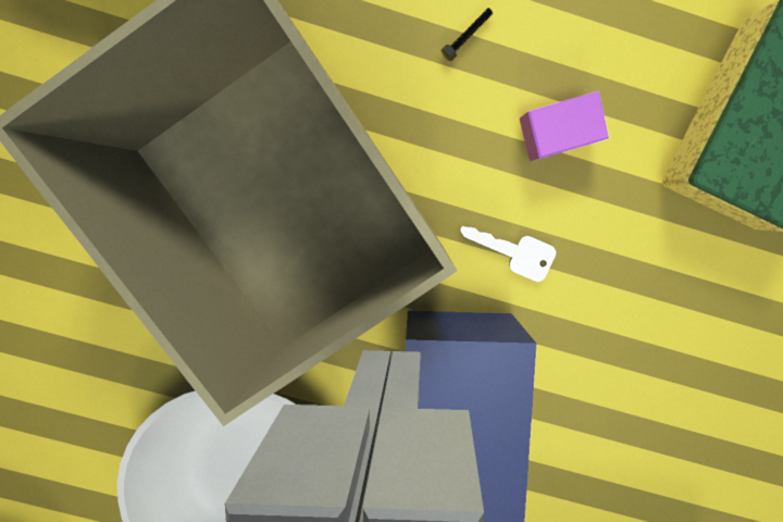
To line the gripper up with the sponge seen at (780, 115), it should move 16.1cm right and 8.5cm up.
To reach the block seen at (563, 126), the hand has to go right.
The straight-line distance between the gripper tips and the bin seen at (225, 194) is 13.5cm.
